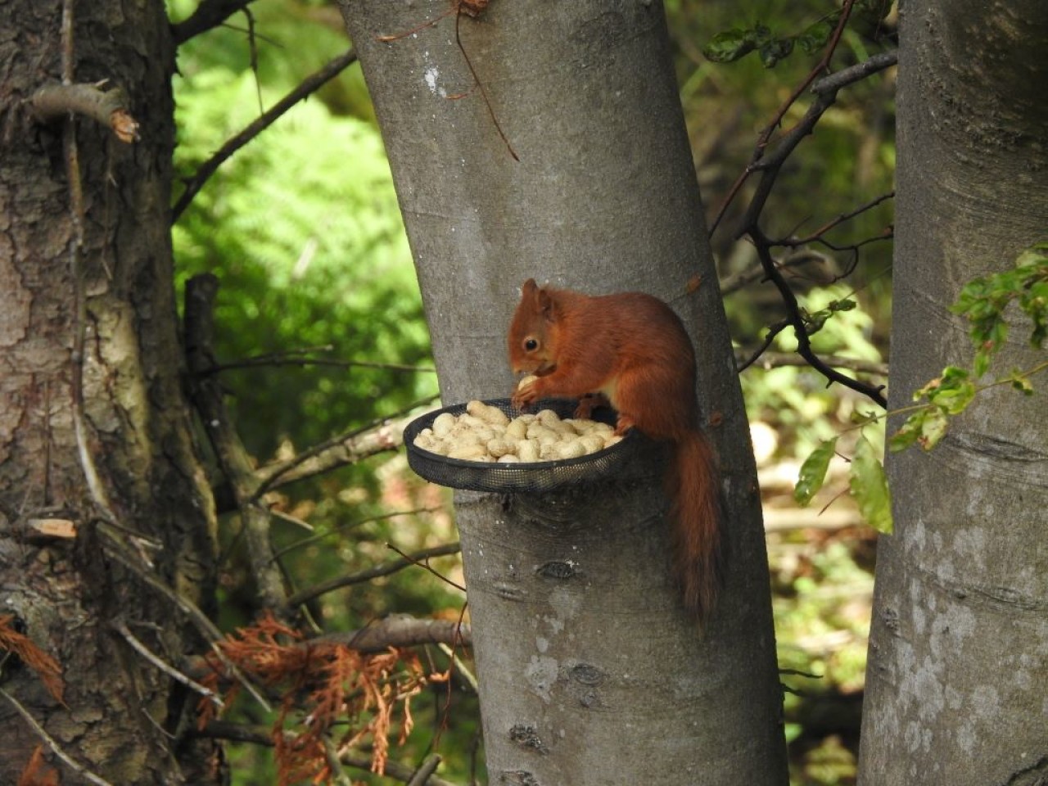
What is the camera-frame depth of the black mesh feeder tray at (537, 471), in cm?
1300.9
